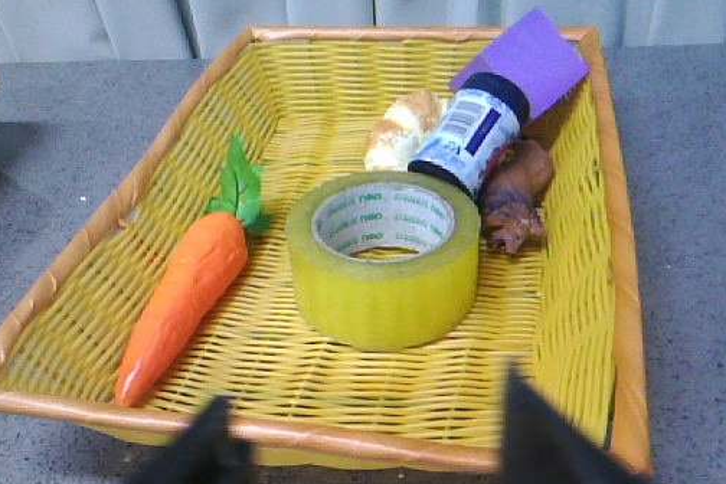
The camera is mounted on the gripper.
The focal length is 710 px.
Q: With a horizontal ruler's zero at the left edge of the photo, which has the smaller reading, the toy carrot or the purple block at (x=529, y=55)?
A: the toy carrot
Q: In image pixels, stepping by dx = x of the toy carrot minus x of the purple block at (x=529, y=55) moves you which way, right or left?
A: left
